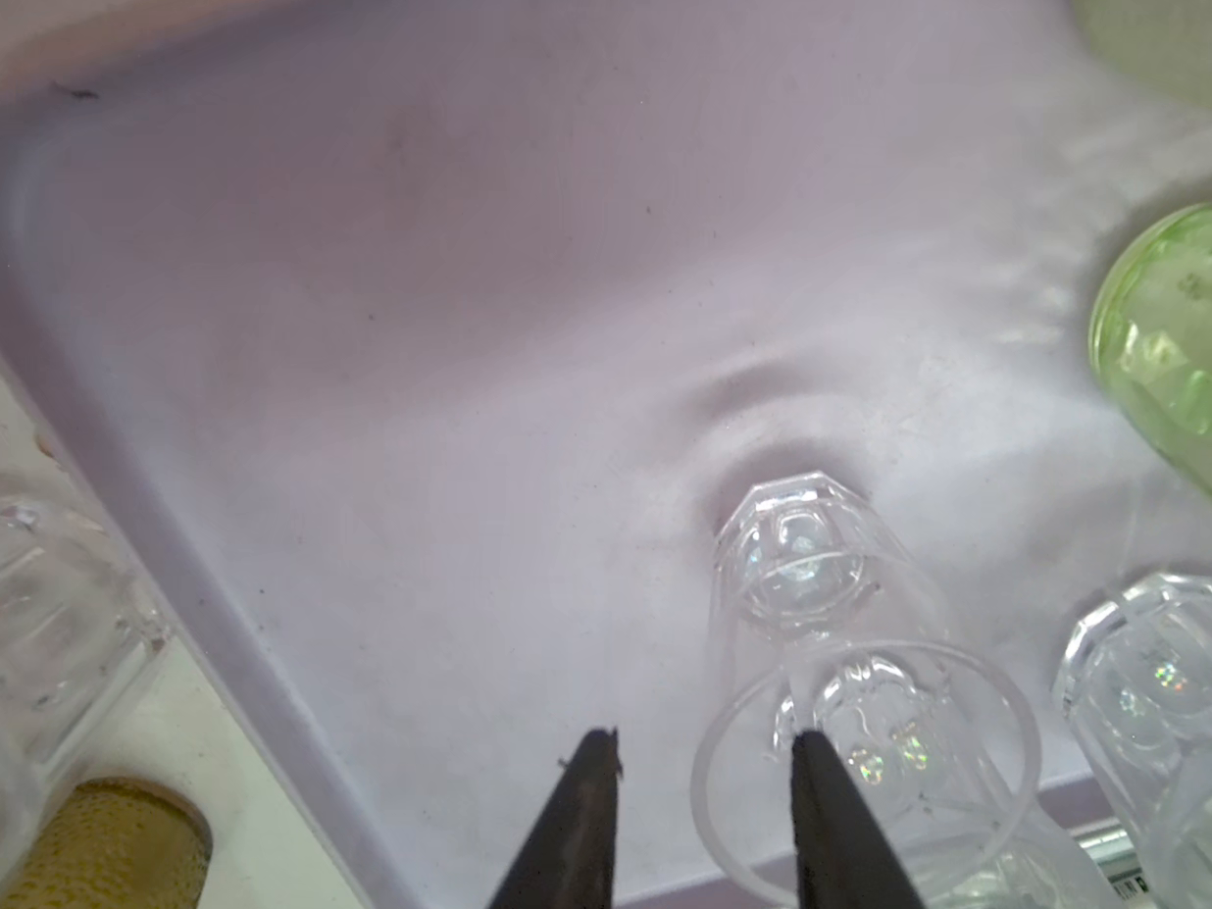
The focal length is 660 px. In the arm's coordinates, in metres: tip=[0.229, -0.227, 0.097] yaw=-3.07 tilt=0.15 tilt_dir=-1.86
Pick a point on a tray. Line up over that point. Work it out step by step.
Tray: at (662, 200)
Where the gripper would land: (678, 497)
Offset right in the image: about -0.003 m
Offset up in the image: about 0.071 m
Image right, in the arm's axes = (cos(yaw), sin(yaw)) = (cos(-3.07), sin(-3.07)) = (-0.997, -0.072)
Image up, in the arm's axes = (-sin(yaw), cos(yaw)) = (0.072, -0.997)
Move = offset right * image right + offset up * image up = -0.003 * (-0.997, -0.072) + 0.071 * (0.072, -0.997) = (0.008, -0.071) m
Target = tip + move = (0.229, -0.227) + (0.008, -0.071) = (0.237, -0.298) m
Length of the move = sqrt(0.008^2 + (-0.071)^2) = 0.071 m
Lined up before moving (within 0.02 m)? 0.071 >= 0.02, so no
